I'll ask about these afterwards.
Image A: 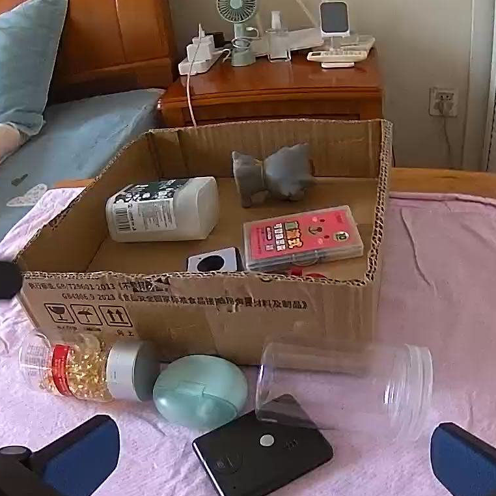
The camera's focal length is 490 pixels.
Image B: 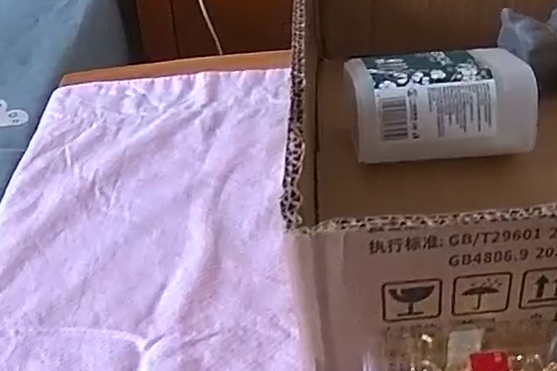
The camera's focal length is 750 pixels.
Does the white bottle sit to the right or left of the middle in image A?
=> Left.
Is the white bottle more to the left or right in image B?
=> Right.
